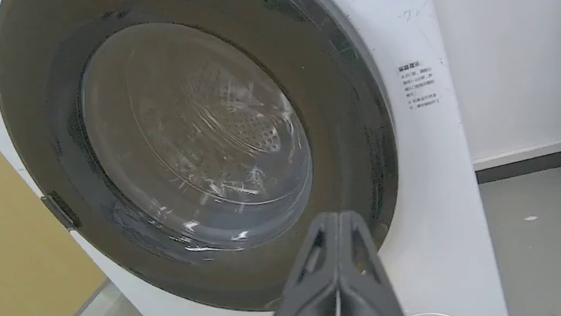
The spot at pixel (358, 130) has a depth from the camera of 37.0 cm.
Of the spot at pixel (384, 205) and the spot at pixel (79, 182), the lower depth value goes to the spot at pixel (384, 205).
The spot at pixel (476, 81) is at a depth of 83.1 cm.
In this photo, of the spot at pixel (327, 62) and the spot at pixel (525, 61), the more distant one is the spot at pixel (525, 61).
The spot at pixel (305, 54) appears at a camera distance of 35.6 cm.
